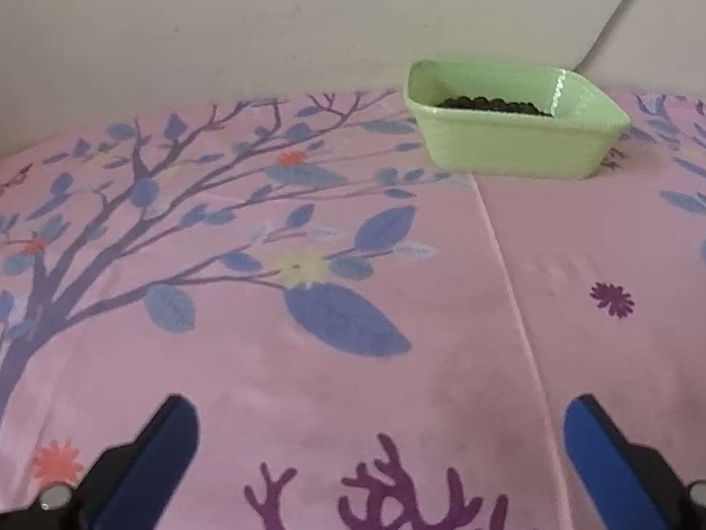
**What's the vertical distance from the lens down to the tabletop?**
It's 16.5 cm up.

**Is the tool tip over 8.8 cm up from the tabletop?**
No.

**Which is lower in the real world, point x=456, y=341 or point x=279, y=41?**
It's point x=456, y=341.

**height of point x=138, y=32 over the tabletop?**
It's 10.9 cm up.

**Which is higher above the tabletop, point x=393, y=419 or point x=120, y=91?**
It's point x=120, y=91.

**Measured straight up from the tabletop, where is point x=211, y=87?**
Its height is 2.9 cm.

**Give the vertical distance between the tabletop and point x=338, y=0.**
Its height is 10.7 cm.

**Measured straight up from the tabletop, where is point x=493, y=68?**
Its height is 3.8 cm.

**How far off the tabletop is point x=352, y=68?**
It's 3.1 cm up.

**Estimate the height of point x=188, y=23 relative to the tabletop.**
Its height is 10.5 cm.

